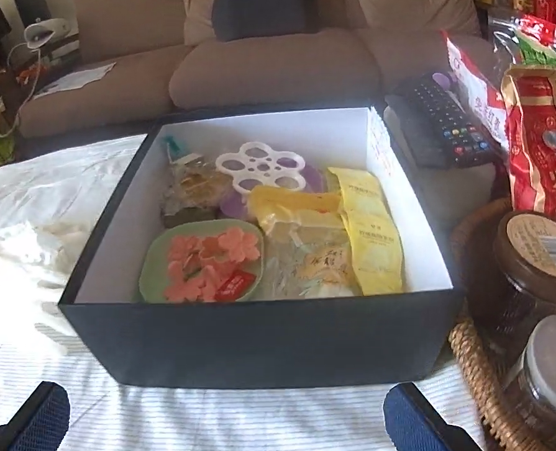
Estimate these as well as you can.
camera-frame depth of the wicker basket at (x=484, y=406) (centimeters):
20.5
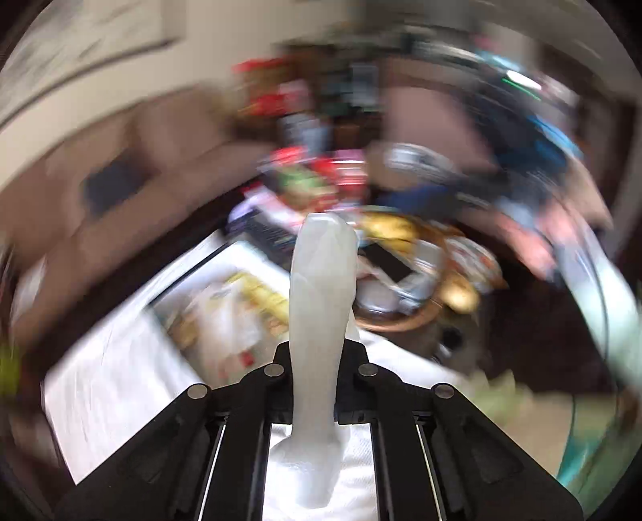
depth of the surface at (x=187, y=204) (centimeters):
107.3
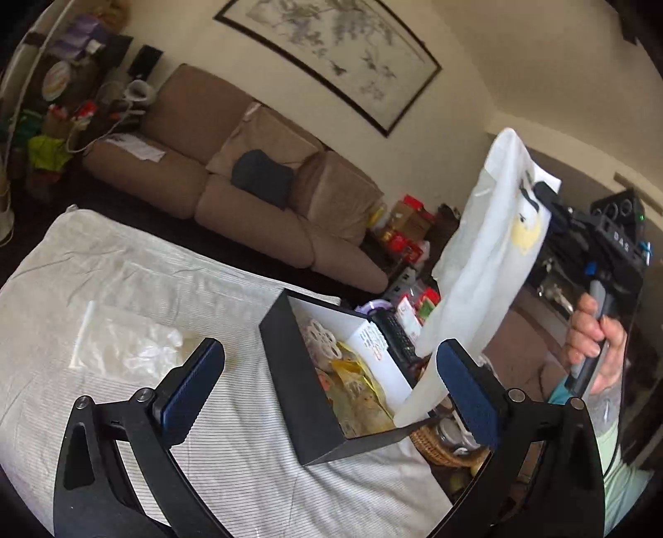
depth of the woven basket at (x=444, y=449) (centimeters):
41.5
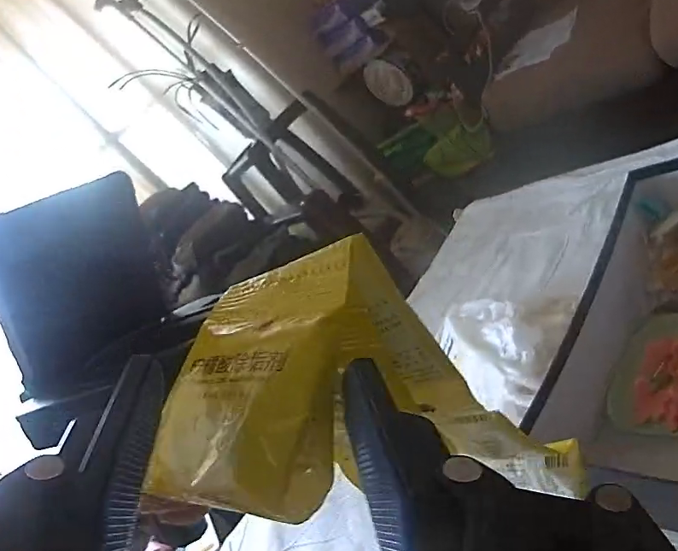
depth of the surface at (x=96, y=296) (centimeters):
22.2
